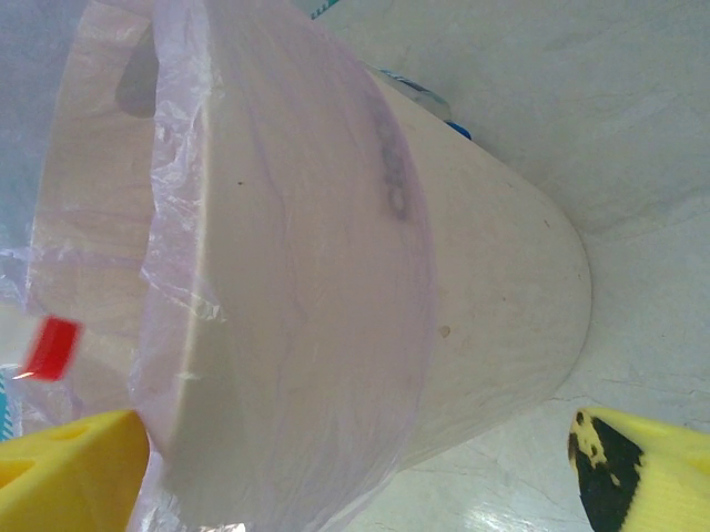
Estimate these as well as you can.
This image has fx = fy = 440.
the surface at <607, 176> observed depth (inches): 12.1
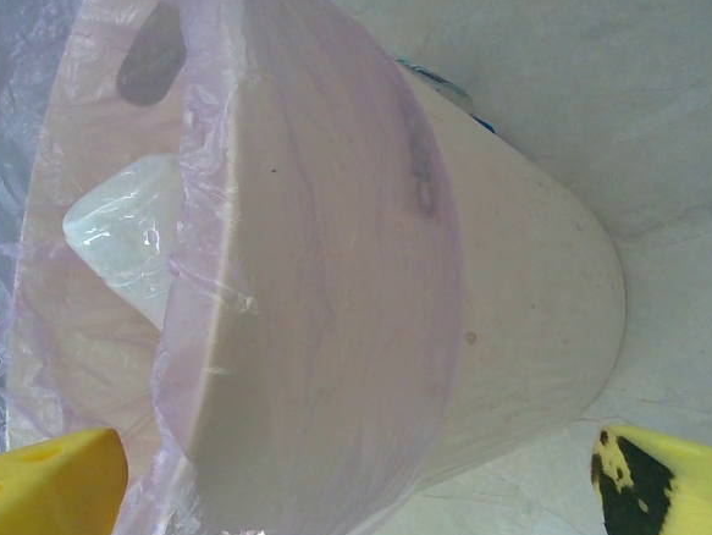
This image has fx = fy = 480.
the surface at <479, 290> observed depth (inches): 6.6
